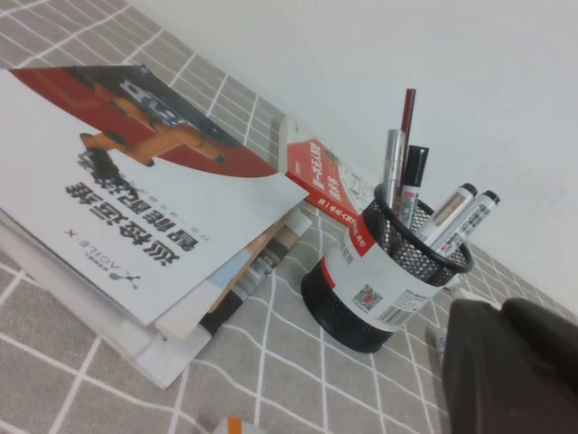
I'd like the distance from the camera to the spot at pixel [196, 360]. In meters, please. 0.307 m.
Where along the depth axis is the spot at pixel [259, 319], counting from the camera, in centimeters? 37.0 cm.
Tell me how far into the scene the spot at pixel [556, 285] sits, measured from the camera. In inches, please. 34.5 in.
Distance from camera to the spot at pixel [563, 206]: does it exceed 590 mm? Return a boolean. True
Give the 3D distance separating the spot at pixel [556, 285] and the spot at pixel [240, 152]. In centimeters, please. 61.6 cm.
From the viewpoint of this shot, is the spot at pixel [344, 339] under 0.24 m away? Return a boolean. False
